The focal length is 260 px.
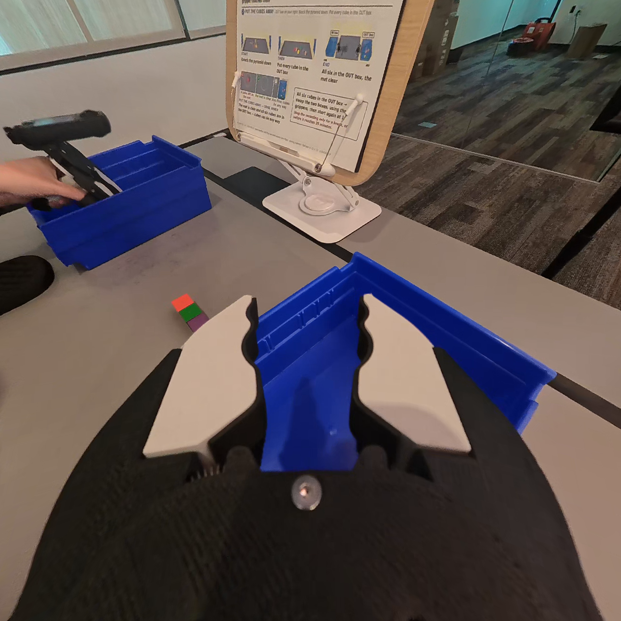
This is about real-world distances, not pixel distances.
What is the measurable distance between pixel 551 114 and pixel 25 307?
4.270m

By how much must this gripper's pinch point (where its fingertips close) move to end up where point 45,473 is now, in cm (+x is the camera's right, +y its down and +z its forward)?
(-27.9, 17.9, 13.1)

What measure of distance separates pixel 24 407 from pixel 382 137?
551mm

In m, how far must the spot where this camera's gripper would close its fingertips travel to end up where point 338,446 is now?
0.198

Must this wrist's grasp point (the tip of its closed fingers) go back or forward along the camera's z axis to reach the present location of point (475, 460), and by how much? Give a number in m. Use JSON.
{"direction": "back", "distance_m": 0.086}

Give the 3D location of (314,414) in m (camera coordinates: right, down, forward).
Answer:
(0.004, 0.117, 0.294)

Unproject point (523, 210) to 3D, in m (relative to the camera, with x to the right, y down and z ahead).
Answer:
(1.396, -0.655, 1.705)

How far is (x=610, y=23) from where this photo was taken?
3.957 metres

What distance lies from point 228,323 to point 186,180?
1.685ft

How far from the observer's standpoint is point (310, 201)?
552 mm

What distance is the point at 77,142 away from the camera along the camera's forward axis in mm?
2148

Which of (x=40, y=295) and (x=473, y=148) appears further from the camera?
(x=473, y=148)

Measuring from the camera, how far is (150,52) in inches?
85.75

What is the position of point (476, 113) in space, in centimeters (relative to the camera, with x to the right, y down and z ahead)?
(183.3, -217.2, 287.5)

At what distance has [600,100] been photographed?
287.9cm

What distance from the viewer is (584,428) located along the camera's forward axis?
0.271 metres

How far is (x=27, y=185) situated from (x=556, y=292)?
2.632 ft

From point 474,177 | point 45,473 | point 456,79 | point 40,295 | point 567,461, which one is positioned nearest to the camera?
point 567,461

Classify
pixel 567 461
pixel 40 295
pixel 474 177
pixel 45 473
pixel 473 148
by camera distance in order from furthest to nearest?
1. pixel 473 148
2. pixel 474 177
3. pixel 40 295
4. pixel 45 473
5. pixel 567 461

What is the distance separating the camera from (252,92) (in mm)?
421

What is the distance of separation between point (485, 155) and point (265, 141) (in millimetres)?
2625

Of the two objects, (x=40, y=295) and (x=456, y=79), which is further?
(x=456, y=79)

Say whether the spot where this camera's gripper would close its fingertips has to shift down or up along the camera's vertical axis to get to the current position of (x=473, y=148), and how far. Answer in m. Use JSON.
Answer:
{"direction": "up", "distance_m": 1.437}

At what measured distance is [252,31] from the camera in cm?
38.5

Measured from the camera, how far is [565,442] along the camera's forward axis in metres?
0.264

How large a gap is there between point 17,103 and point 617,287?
386.4cm

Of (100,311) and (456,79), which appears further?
(456,79)
